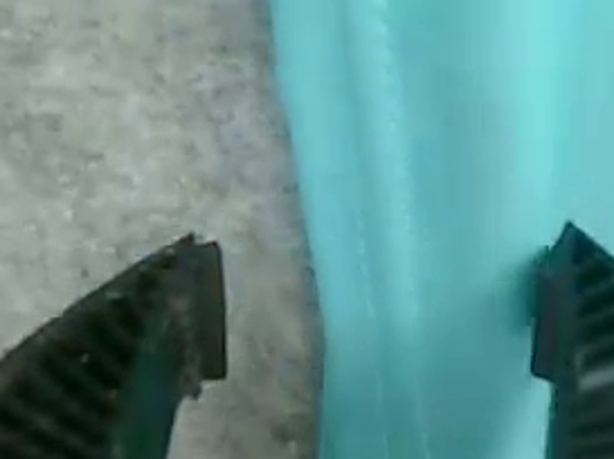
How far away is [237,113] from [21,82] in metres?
0.027

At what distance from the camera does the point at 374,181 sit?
0.133m

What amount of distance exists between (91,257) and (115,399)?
3.8cm

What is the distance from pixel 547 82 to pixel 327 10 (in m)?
0.029

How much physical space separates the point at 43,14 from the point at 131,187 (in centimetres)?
2.5

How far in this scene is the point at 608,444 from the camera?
0.093 metres

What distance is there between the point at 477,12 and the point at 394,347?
0.160ft

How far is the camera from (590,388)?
0.328ft

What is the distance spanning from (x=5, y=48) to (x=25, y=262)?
3.0 cm

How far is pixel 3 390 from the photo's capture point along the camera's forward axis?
103 mm

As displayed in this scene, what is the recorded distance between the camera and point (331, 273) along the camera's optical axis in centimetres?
14.0

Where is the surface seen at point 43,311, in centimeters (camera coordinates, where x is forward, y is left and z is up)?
(14.0, 3.6, -1.1)

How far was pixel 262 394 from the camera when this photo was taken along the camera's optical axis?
0.491 ft

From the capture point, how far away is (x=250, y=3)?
122mm

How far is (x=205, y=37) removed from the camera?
123 mm

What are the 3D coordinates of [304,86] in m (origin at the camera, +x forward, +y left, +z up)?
(0.127, 0.000, 0.018)

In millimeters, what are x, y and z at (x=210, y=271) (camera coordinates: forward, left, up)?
(132, 12, -5)

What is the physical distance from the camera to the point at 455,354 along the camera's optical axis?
142 millimetres
